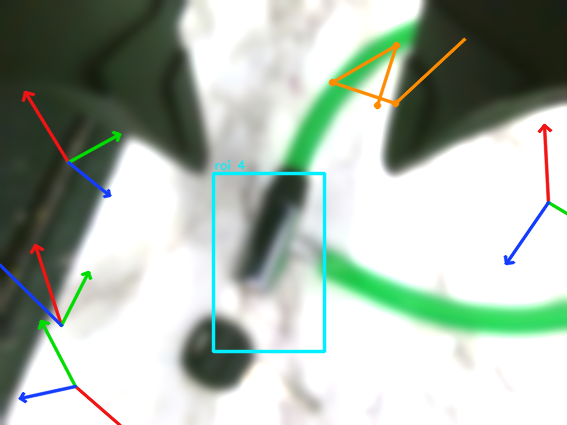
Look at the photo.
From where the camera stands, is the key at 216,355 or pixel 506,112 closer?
pixel 506,112
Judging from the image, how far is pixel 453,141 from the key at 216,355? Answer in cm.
12.0
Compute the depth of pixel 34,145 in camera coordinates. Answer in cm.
17.4
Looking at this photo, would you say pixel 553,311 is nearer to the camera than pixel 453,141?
no
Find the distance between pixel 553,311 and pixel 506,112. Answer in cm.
13.3
